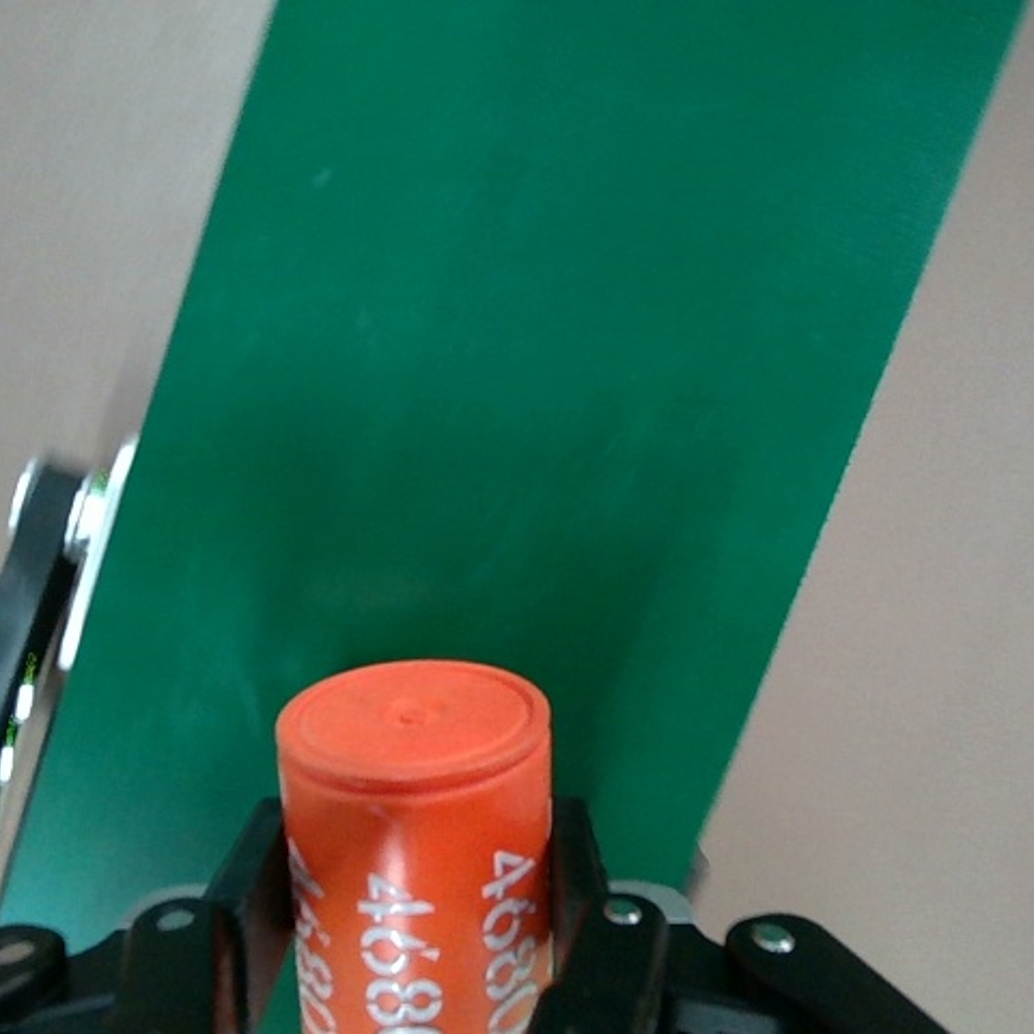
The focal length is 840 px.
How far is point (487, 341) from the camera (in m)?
0.172
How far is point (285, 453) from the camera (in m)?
0.170
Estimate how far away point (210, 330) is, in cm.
16.4
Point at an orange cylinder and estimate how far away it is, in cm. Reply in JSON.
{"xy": [414, 763], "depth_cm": 12.0}
